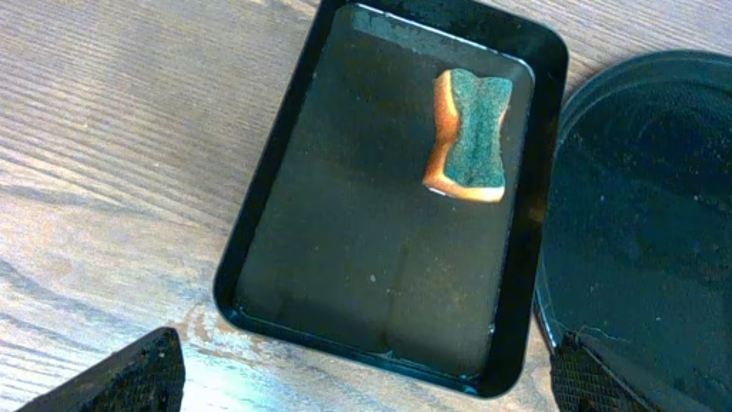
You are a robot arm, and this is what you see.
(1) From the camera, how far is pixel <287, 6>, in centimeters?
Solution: 36 cm.
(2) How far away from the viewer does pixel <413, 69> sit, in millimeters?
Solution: 356 mm.
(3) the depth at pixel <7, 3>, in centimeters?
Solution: 32 cm.
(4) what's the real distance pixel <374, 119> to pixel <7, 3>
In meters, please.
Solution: 0.27 m.
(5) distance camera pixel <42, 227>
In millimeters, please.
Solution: 287 mm.
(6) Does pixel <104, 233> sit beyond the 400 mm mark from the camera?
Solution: No.
